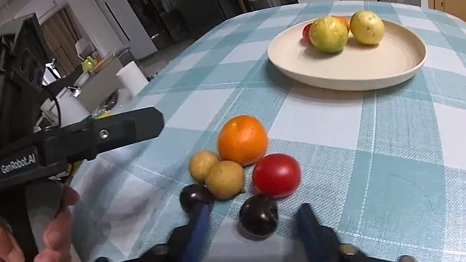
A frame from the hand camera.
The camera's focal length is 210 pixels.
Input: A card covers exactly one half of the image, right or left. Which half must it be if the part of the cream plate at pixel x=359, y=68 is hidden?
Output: right
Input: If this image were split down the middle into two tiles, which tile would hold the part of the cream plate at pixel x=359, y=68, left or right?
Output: right
